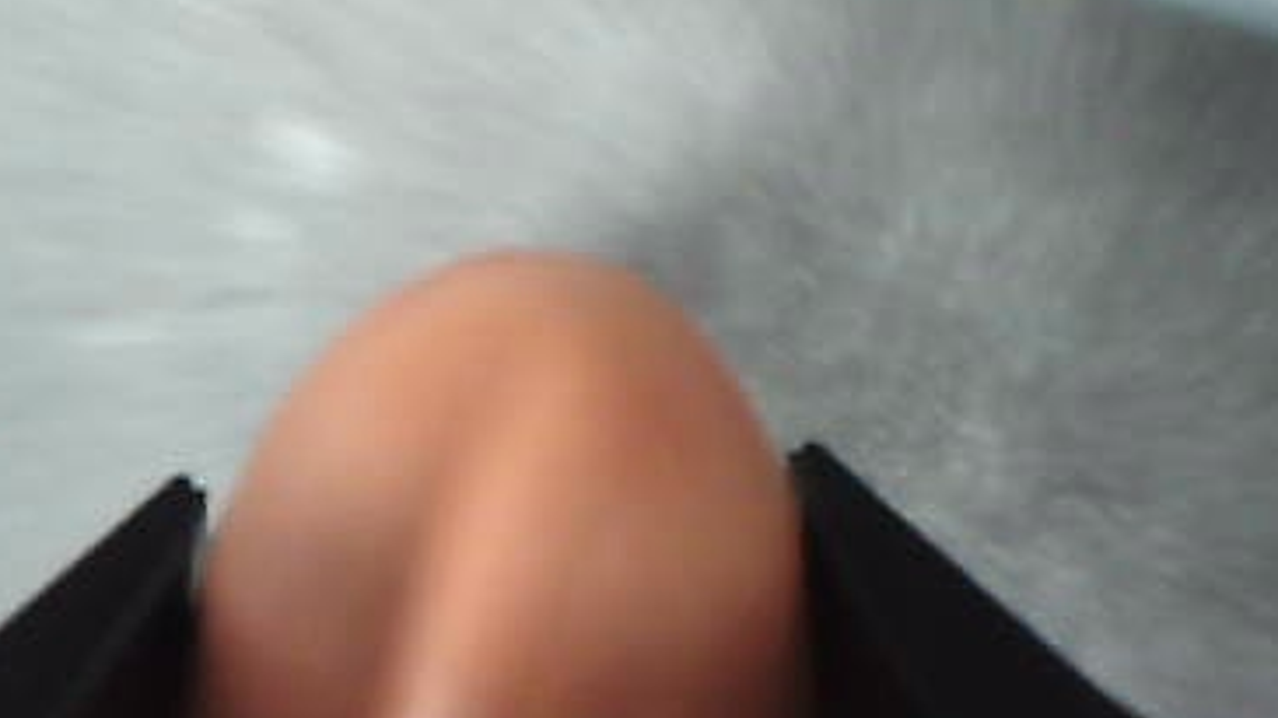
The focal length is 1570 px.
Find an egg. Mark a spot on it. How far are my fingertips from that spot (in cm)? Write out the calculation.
Where the fingertips would meet: at (499, 514), depth ≈ 12.3 cm
Egg: at (502, 667), depth ≈ 8.7 cm
Ahead = object depth − fingertip depth = 8.7 − 12.3 = -3.6 cm
Right of the fingertips ≈ 0.0 cm
Down from the fingertips ≈ 0.0 cm
Straight-line distance = √(ahead² + right² + down²) = √((-3.6)² + 0.0² + 0.0²) = 3.6 cm
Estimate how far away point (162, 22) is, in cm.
19.0
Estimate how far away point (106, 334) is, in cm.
18.3
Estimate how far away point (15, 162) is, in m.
0.188
